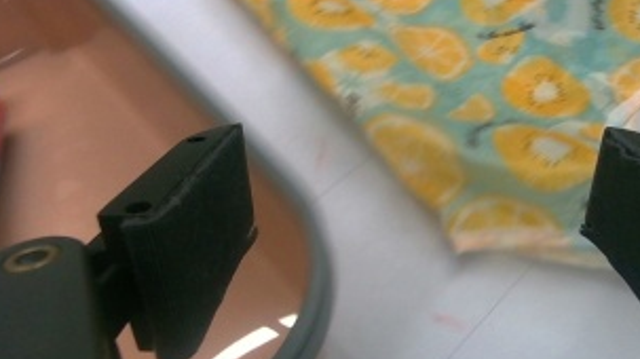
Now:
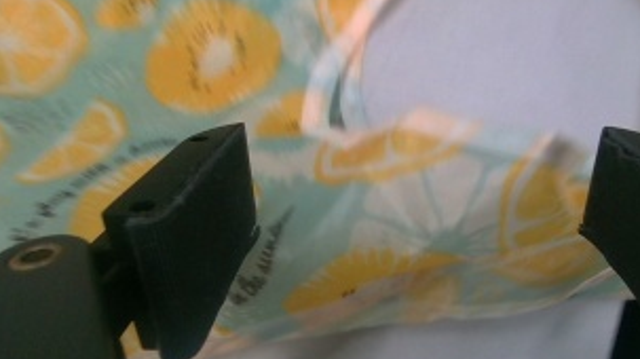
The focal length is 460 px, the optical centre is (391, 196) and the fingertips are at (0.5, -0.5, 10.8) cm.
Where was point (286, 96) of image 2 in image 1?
[592, 123]
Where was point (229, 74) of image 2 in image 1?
[553, 103]
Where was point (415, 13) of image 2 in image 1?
out of view
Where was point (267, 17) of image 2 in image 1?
[580, 80]
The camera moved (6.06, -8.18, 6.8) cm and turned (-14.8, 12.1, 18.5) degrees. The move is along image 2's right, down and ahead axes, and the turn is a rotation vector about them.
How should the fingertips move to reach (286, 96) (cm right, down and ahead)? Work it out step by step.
Match in image 1: (592, 123)
Lens distortion: small
With the camera's turn undone = (592, 123) rotated by (14.8, -12.1, -18.5) degrees = (446, -45)
Shift in x = 446 − 286 = 160 px
Pixels from centre = 446 − 391 = 55 px
Depth = (focal length × move right − pixels from centre × move ahead) ÷ shift = (460 × 6.06 − 55 × 6.8) ÷ 160 = (2787.6 − 374) ÷ 160 = 2413.6 ÷ 160 = 15.1 cm
Right of the camera = (x − centre x) × depth ÷ focal length = (286 − 391) × 15.1 ÷ 460 = -3.4 cm
Down from the camera = (y − centre y) × depth ÷ focal length = (96 − 196) × 15.1 ÷ 460 = -3.3 cm
From the fingertips = (right, down, depth) − fingertips = (-3.4, -3.3, 15.1) − (0.5, -0.5, 10.8) = (-3.9, -2.8, 4.3) cm
Between the fingers? no
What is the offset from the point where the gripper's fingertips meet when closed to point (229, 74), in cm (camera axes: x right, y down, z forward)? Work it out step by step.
Match in image 1: (553, 103)
Lens distortion: small
With the camera's turn undone = (553, 103) rotated by (14.8, -12.1, -18.5) degrees = (403, -57)
Shift in x = 403 − 229 = 174 px
Pixels from centre = 403 − 391 = 12 px
Depth = (focal length × move right − pixels from centre × move ahead) ÷ shift = (460 × 6.06 − 12 × 6.8) ÷ 174 = (2787.6 − 81.6) ÷ 174 = 2706 ÷ 174 = 15.6 cm
Right of the camera = (x − centre x) × depth ÷ focal length = (229 − 391) × 15.6 ÷ 460 = -5.5 cm
Down from the camera = (y − centre y) × depth ÷ focal length = (74 − 196) × 15.6 ÷ 460 = -4.1 cm
From the fingertips = (right, down, depth) − fingertips = (-5.5, -4.1, 15.6) − (0.5, -0.5, 10.8) = (-6.0, -3.6, 4.8) cm
Between the fingers? no
